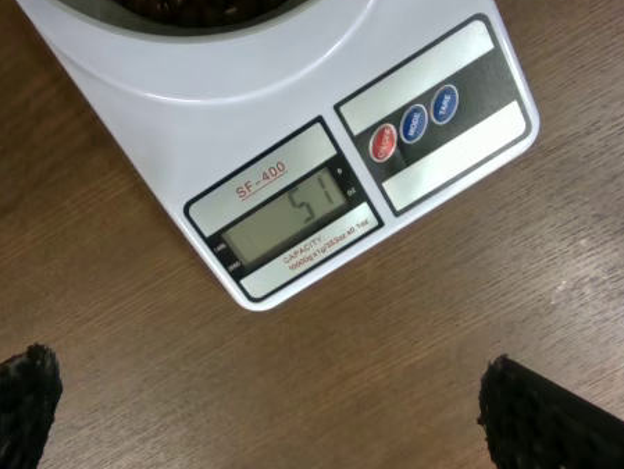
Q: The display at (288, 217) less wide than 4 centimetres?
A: yes
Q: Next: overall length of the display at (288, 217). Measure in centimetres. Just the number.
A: 5.1
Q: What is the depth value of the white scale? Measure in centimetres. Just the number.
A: 18.1
